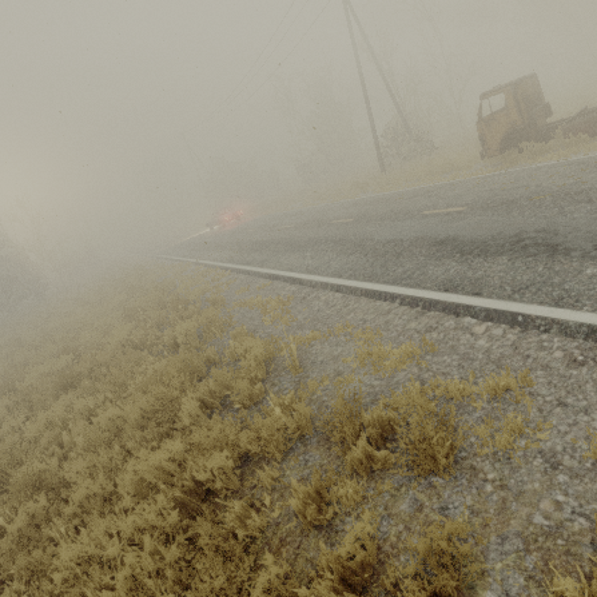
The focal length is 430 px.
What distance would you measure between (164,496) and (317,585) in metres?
2.27

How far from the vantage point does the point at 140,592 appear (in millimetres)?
3556

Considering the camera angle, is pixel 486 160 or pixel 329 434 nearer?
pixel 329 434

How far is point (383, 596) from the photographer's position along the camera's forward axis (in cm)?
299

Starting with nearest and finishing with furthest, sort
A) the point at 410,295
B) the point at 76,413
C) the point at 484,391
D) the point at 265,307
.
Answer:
the point at 484,391, the point at 410,295, the point at 76,413, the point at 265,307

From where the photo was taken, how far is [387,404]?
4779 millimetres

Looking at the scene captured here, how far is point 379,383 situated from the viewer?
17.0 feet

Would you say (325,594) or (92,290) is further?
(92,290)

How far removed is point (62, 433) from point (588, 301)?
327 inches

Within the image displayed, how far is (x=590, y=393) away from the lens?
3.69 m

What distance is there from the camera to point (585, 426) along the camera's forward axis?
3422mm

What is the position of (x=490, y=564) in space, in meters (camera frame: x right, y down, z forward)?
(1.23, 1.67, 2.84)

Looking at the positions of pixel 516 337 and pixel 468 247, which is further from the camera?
pixel 468 247

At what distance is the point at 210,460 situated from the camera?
461 centimetres

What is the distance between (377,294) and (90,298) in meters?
19.2

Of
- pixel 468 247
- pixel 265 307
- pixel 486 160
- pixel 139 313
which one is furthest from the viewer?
pixel 486 160

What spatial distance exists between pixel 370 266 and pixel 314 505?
5.92 metres

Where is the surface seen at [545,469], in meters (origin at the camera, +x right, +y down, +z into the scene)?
(1.85, 1.26, 3.25)

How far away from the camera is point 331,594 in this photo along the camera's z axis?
112 inches

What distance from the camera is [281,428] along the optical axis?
5.10 m

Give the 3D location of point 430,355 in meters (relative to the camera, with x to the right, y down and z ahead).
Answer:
(1.64, 0.68, 5.28)
